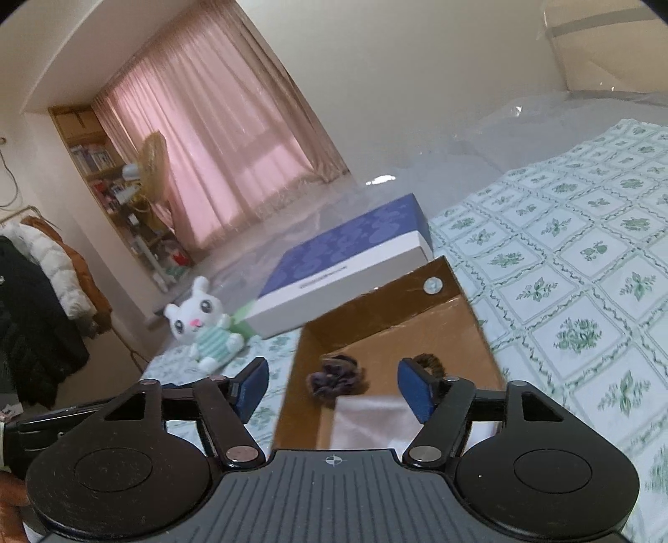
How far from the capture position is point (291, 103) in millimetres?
1718

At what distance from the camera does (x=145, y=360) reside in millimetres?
1600

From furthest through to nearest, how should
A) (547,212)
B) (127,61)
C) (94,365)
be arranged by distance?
1. (127,61)
2. (94,365)
3. (547,212)

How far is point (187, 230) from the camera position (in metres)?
2.199

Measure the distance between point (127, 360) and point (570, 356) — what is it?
1920 millimetres

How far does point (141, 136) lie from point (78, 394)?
185.7 cm

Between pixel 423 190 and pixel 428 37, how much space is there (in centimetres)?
82.5

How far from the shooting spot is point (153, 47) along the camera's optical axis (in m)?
1.511

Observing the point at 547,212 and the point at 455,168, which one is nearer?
the point at 547,212

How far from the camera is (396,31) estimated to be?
96.0 cm

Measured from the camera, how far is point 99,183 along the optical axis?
171.8cm

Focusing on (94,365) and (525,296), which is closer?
(525,296)

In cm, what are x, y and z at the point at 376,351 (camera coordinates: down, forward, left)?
(8.3, 40.7, -5.8)

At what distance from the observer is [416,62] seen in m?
1.025

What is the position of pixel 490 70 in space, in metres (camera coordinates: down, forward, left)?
(-0.966, 1.002, -0.700)

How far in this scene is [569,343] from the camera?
0.775ft

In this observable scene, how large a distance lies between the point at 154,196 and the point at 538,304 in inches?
76.15

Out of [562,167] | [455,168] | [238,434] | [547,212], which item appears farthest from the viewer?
[455,168]

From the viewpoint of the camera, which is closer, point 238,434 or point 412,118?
point 238,434

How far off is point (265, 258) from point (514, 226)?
87.2 centimetres

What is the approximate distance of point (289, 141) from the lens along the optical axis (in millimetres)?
1897

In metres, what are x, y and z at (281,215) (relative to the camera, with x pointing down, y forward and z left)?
(-0.443, 1.846, 0.307)

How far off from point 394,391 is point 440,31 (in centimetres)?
141.6
